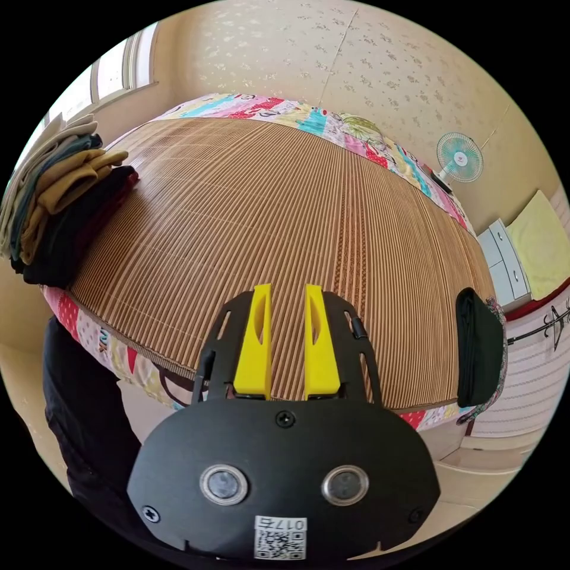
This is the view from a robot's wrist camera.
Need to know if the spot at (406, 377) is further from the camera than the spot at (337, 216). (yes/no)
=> No.
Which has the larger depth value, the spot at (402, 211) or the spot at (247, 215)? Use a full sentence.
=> Between the spot at (402, 211) and the spot at (247, 215), the one lying at greater depth is the spot at (402, 211).
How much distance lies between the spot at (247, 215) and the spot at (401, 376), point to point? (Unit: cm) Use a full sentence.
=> The vector from the spot at (247, 215) to the spot at (401, 376) has a length of 40.6 cm.
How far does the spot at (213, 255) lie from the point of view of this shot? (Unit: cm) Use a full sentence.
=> The z-distance from the camera to the spot at (213, 255) is 24.3 cm.
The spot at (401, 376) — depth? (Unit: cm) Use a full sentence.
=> Measured from the camera, the spot at (401, 376) is 23.5 cm away.
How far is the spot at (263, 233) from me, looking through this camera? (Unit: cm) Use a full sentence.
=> By my estimate, the spot at (263, 233) is 27.7 cm from the camera.
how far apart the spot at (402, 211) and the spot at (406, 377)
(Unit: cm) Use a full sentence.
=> The actual distance between the spot at (402, 211) and the spot at (406, 377) is close to 48.8 cm.
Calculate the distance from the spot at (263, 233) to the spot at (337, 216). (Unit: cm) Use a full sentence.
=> Between the spot at (263, 233) and the spot at (337, 216), the distance is 17.8 cm.
